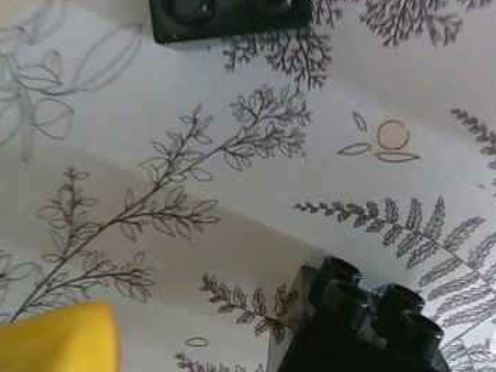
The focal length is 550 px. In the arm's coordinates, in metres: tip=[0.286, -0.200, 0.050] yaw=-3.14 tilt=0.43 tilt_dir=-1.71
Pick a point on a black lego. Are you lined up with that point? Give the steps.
Black lego: at (357, 367)
Going straight down, the gripper lands at: (333, 307)
Offset right in the image ≈ 0.004 m
Offset up in the image ≈ -0.010 m
Image right, in the arm's axes = (cos(yaw), sin(yaw)) = (cos(-3.14), sin(-3.14)) = (-1.000, -0.002)
Image up, in the arm's axes = (-sin(yaw), cos(yaw)) = (0.002, -1.000)
Move = offset right · image right + offset up · image up = 0.004 · (-1.000, -0.002) + (-0.010) · (0.002, -1.000) = (-0.004, 0.010) m
New position = tip + move = (0.286, -0.200) + (-0.004, 0.010) = (0.282, -0.190) m
Distance to move = √((-0.004)² + 0.010²) = 0.011 m
Lined up (within 0.02 m)? 0.011 < 0.02, so yes
